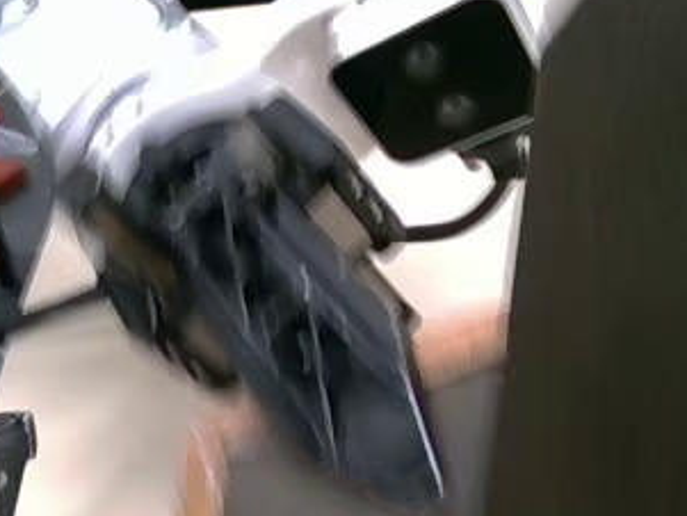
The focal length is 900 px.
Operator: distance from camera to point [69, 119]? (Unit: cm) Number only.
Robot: 22.5
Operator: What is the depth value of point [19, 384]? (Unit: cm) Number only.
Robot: 30.5
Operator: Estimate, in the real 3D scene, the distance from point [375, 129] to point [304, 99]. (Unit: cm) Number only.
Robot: 1.8
